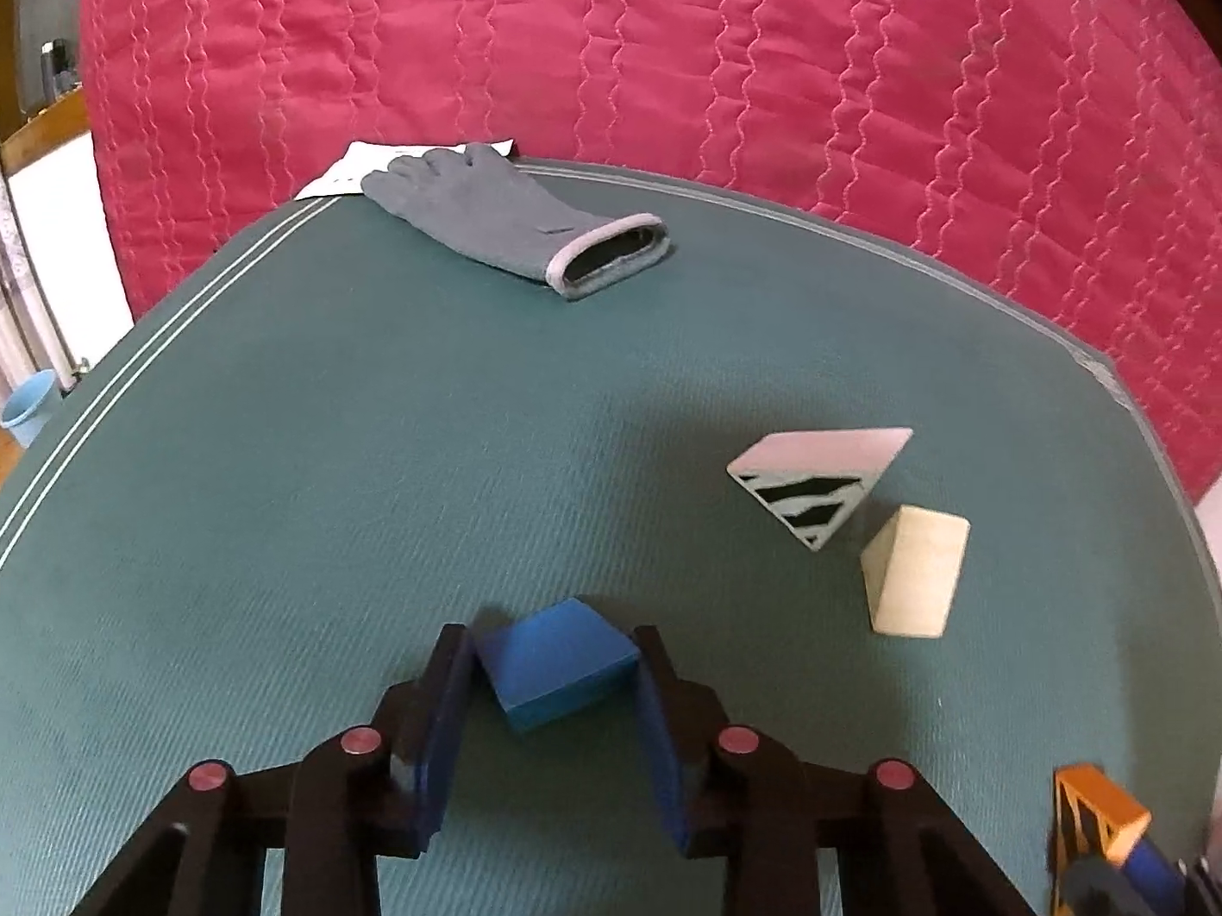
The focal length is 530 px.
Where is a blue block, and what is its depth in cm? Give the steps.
Pixel: (562, 659)
Opposite edges: (494, 689), (622, 633)
Size in pixels = sqrt((622 - 494)^2 + (689 - 633)^2) = 140 px
Real size ≈ 3.1 cm
Distance = focal length * real size / size in pixels = 530 * 3.1 / 140 = 11.7 cm
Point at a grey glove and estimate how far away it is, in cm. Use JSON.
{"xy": [476, 203], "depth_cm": 25.4}
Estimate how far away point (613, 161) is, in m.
0.362
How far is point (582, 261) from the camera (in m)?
0.227
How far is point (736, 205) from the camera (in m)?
0.332
